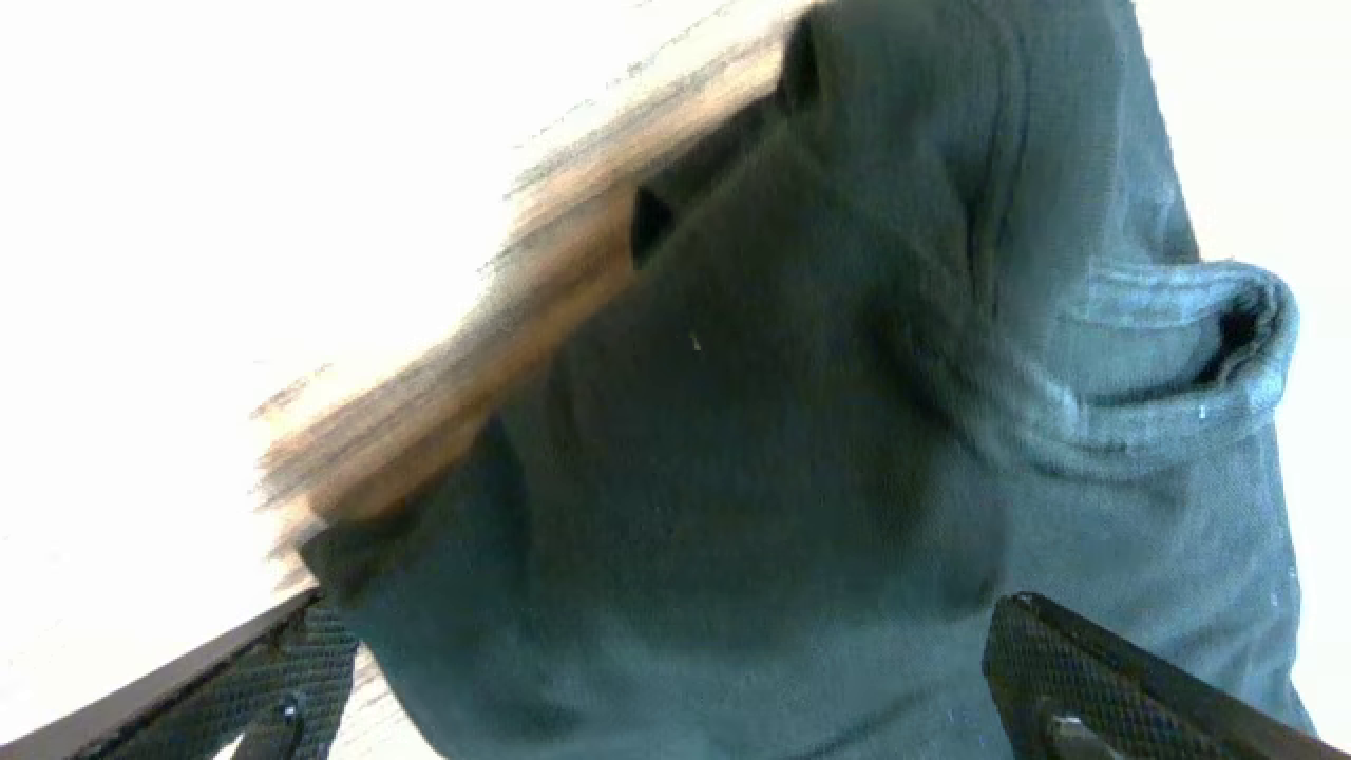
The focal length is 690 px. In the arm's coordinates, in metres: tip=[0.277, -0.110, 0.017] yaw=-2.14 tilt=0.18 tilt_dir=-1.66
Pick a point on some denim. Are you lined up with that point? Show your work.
Denim: at (912, 400)
Spot straight below the gripper: (664, 611)
Error right in the picture ≈ 0.036 m
Error up in the picture ≈ 0.029 m
Picture right, in the arm's axes = (cos(yaw), sin(yaw)) = (cos(-2.14), sin(-2.14)) = (-0.539, -0.842)
Picture up, in the arm's axes = (-sin(yaw), cos(yaw)) = (0.842, -0.539)
Move = error right × picture right + error up × picture up = 0.036 × (-0.539, -0.842) + 0.029 × (0.842, -0.539) = (0.005, -0.046) m
Target = tip + move = (0.277, -0.110) + (0.005, -0.046) = (0.282, -0.156) m
Distance to move = √(0.005² + (-0.046)²) = 0.046 m
Lined up (within 0.02 m)? 0.046 ≥ 0.02, so no
